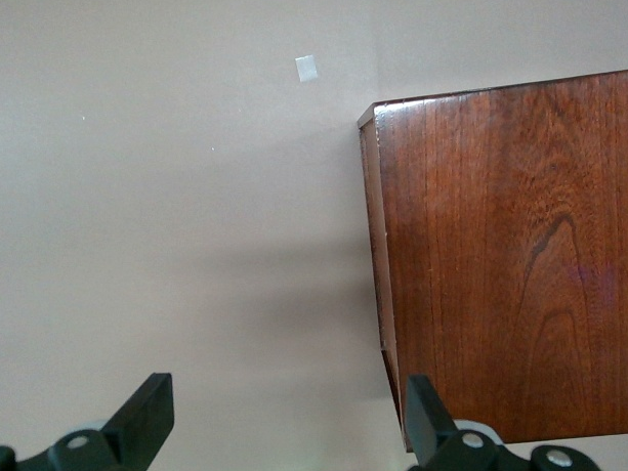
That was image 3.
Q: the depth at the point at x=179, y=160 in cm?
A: 55.4cm
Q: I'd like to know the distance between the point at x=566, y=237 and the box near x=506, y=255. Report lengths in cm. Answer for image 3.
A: 5.4cm
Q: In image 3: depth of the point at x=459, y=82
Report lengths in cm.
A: 52.3cm
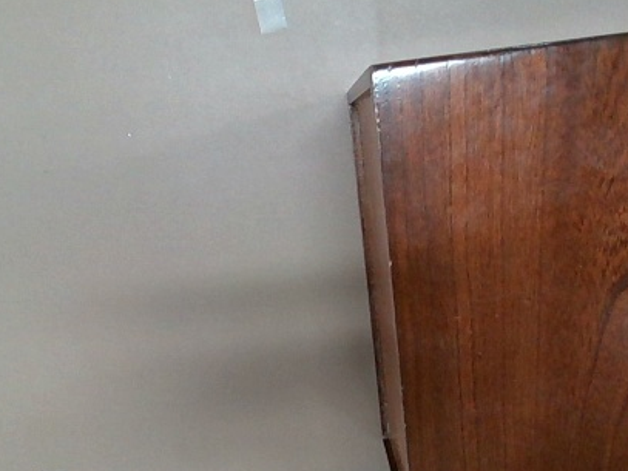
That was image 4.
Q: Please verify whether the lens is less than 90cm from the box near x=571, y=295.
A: Yes
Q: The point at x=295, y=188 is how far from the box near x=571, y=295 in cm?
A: 27.1cm
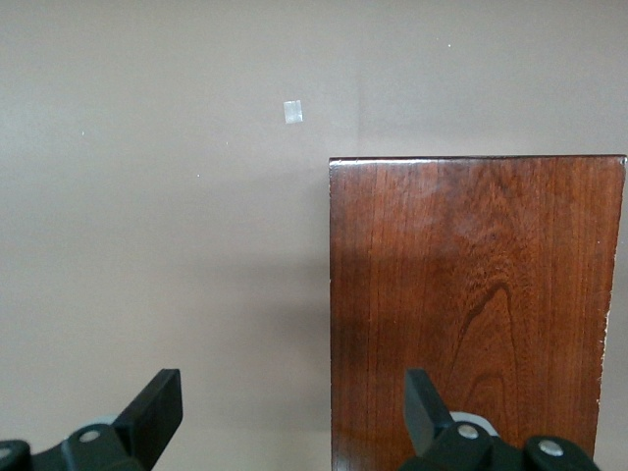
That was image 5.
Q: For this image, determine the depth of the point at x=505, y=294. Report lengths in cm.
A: 34.8cm
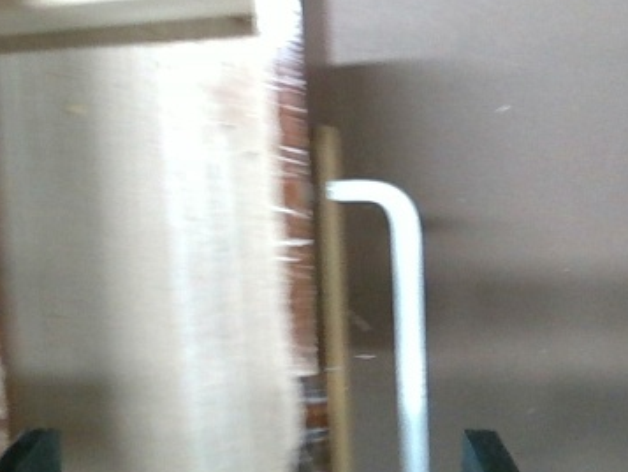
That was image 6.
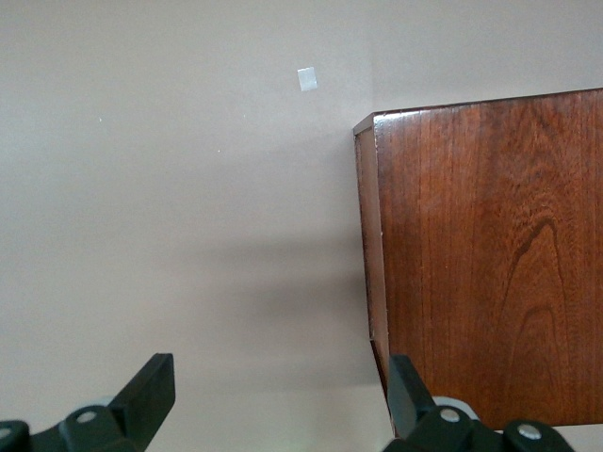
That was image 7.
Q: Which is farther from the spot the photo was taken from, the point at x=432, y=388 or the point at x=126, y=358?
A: The point at x=126, y=358
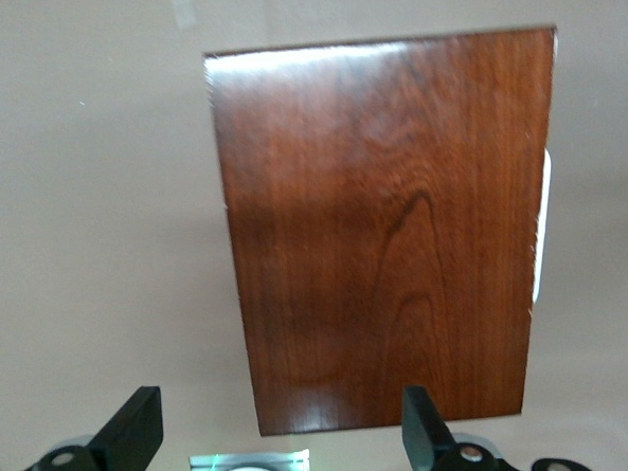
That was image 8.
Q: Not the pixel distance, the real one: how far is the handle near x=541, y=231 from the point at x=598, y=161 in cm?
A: 28.0cm
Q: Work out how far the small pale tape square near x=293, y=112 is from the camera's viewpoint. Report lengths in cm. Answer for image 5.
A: 53.9cm
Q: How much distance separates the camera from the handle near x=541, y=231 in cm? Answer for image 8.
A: 34.5cm
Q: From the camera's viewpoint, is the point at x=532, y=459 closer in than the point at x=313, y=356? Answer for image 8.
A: No
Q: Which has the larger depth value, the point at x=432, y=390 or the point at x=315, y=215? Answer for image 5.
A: The point at x=315, y=215
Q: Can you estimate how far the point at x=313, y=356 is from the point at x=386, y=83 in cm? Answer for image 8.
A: 23.8cm
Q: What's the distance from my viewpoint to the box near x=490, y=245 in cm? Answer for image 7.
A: 35.1cm
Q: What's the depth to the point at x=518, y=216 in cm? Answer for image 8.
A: 33.9cm
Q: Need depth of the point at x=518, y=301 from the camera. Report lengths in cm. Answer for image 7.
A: 36.2cm
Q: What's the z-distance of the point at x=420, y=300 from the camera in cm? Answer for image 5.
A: 35.4cm
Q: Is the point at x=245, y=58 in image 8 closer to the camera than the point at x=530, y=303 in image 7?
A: Yes
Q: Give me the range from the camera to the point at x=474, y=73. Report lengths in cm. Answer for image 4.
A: 34.1cm
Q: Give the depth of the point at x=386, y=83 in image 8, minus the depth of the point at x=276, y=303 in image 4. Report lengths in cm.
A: -26.5cm
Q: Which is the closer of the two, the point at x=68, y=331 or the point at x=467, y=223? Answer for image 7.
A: The point at x=467, y=223
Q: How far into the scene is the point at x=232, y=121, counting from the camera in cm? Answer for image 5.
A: 54.5cm
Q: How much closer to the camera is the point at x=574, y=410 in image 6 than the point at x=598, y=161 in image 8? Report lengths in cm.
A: 14.2cm
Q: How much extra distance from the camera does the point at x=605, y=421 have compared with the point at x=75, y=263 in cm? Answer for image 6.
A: 12.2cm
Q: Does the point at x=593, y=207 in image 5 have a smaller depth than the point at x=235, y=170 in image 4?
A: Yes
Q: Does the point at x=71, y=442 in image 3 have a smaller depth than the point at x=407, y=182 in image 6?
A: Yes
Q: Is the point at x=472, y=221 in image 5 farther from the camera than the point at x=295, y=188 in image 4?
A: No
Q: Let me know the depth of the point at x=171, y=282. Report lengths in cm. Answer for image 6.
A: 27.1cm
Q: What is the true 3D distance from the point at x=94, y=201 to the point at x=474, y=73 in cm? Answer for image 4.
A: 36.8cm
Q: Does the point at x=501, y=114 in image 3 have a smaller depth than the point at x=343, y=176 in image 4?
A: Yes
